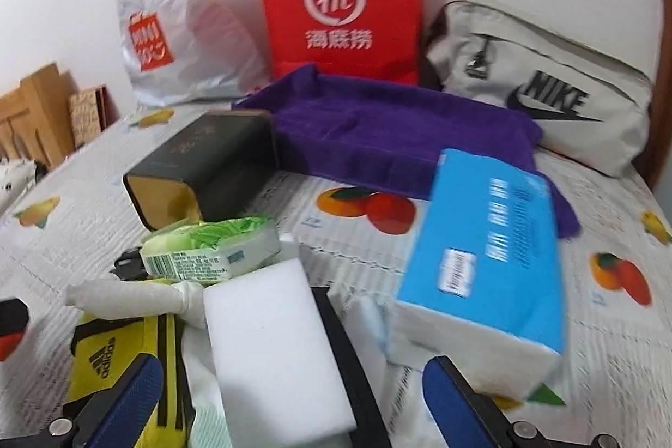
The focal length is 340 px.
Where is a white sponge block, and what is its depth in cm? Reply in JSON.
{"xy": [281, 387], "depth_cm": 12.7}
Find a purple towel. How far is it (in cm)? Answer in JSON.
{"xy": [381, 135], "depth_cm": 35.0}
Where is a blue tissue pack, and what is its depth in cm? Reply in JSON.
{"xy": [481, 298], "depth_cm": 13.2}
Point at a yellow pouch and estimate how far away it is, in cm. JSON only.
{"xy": [106, 347], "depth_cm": 15.6}
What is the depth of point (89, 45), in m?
0.635
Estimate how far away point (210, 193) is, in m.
0.232
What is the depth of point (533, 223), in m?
0.159
